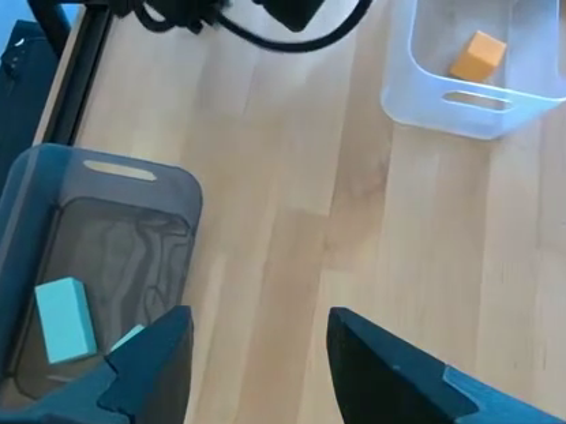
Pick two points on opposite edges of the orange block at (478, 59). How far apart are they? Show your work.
True size ≈ 3.7 cm
Edges: (463, 49), (496, 71)
Size in pixels = sqrt((496 - 463)^2 + (71 - 49)^2) = 40 px
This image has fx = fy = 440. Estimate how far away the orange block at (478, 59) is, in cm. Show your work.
Distance from the camera = focal length * true size / size in pixels = 440 * 3.7 / 40 = 40.7 cm
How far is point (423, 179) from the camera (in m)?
0.413
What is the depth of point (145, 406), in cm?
6.1
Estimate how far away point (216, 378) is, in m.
0.366
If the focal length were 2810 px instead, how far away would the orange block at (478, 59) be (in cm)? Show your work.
Distance from the camera = focal length * true size / size in pixels = 2810 * 3.7 / 40 = 259.9 cm
